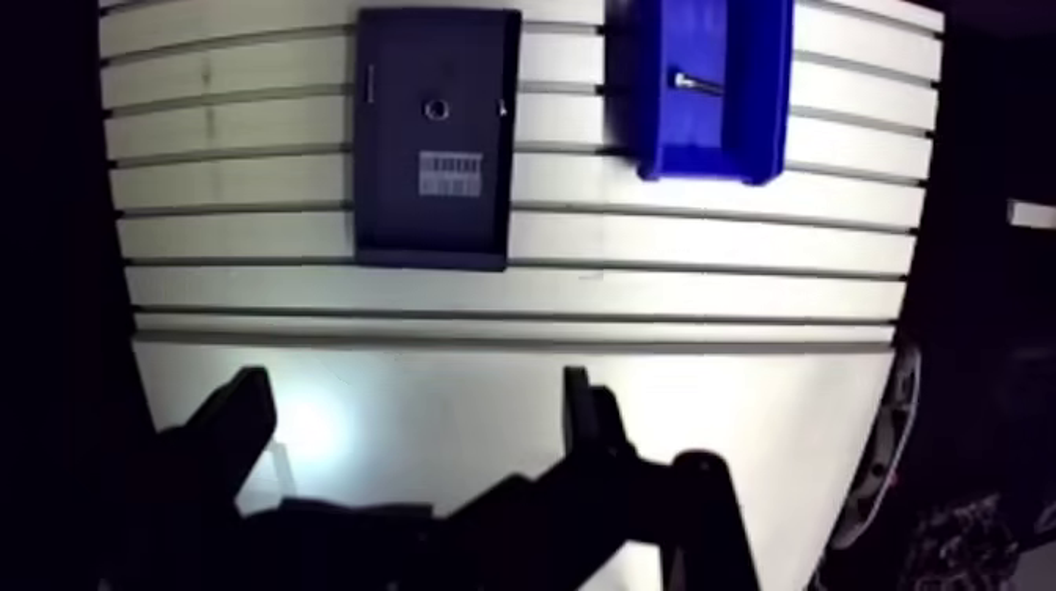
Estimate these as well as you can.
### Toward the white barcode label: must the blue bin @ (709, 135) shift left or right in the frame?
Left.

### Is the white barcode label too wide to grasp if the fingers open to 0.06m?
Nope.

